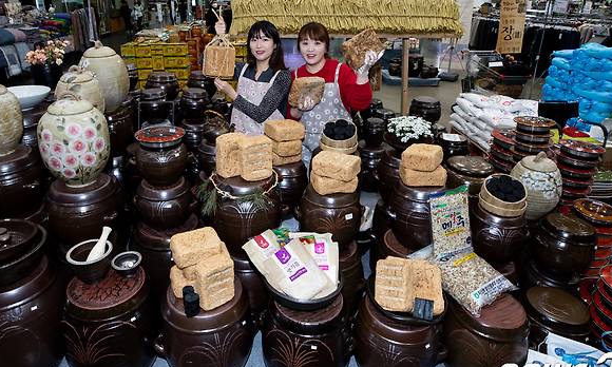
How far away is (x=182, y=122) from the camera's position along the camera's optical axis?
131 inches

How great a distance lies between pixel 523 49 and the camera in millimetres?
8905

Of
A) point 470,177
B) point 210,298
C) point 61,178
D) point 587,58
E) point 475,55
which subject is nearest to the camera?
point 210,298

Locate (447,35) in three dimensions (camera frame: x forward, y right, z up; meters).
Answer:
(3.72, 1.21, 1.27)

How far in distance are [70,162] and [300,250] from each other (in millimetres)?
1204

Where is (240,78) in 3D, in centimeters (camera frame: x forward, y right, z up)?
(292, -45, 72)

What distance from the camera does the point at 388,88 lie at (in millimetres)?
8925

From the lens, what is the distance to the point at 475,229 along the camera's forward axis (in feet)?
7.23

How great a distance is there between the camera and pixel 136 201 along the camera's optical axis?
91.9 inches

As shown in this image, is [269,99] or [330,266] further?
[269,99]

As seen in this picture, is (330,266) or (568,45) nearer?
(330,266)

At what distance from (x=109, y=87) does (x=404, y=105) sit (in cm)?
271

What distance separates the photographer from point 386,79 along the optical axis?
921 centimetres

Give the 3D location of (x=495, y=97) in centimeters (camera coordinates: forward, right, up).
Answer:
(391, 170, 77)

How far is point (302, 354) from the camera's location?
174 cm

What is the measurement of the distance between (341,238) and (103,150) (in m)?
1.29

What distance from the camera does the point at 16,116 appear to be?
216 centimetres

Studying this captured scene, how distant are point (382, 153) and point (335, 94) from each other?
55cm

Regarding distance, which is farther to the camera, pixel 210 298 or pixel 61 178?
pixel 61 178

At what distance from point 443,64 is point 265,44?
971 centimetres

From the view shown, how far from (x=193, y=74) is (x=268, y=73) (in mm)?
1565

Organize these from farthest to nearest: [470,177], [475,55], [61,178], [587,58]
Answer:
[475,55], [587,58], [470,177], [61,178]

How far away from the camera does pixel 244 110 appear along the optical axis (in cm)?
277
